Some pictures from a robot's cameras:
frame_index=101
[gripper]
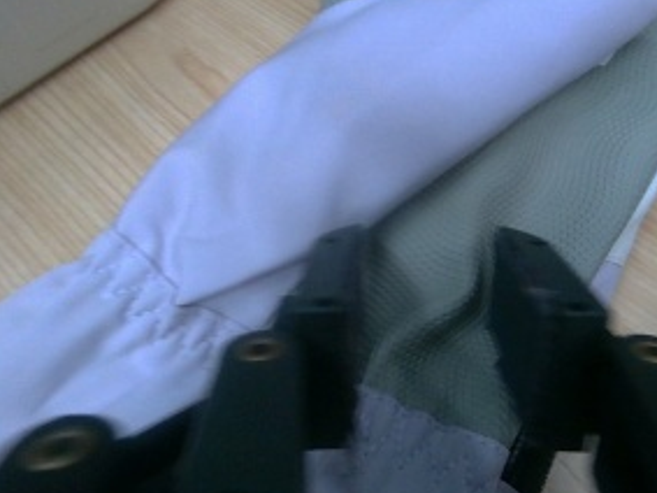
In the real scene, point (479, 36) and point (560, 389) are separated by 7.1cm, point to point.
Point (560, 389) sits 7.3cm from the camera.
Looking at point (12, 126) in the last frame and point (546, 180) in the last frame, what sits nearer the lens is point (546, 180) in the last frame.
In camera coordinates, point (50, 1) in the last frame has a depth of 14.5cm.
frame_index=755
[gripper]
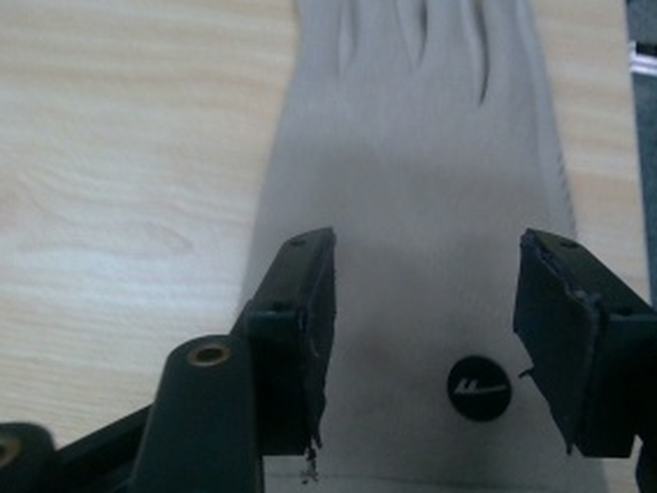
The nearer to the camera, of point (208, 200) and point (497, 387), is point (497, 387).
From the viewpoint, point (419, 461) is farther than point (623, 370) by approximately 4.9cm.
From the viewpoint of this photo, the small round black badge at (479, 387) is 12.3cm away.
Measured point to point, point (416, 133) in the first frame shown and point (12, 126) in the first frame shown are 12.7cm apart.
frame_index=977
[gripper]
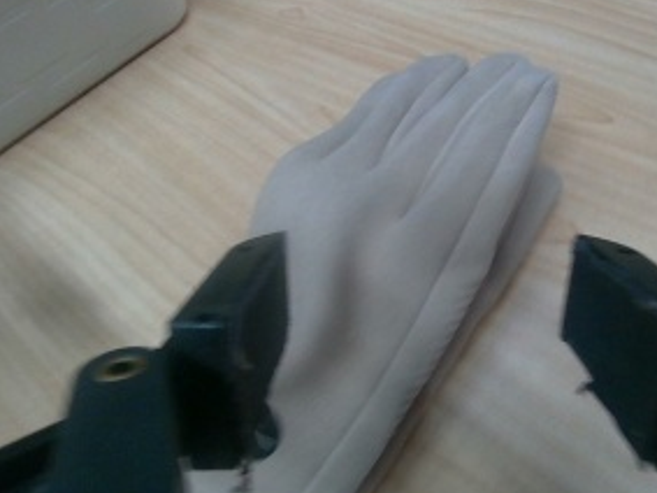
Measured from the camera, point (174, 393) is 7.1cm away.
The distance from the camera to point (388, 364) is 15.1cm.
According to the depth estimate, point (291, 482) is 14.1cm from the camera.
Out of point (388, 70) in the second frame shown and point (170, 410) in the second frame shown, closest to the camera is point (170, 410) in the second frame shown.
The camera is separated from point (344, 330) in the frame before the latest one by 12.1cm.
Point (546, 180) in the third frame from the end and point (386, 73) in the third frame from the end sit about 4.3cm from each other.
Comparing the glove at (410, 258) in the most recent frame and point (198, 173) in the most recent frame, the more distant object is point (198, 173) in the most recent frame.
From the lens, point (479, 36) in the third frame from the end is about 10.1cm away.
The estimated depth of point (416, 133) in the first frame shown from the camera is 8.7cm.
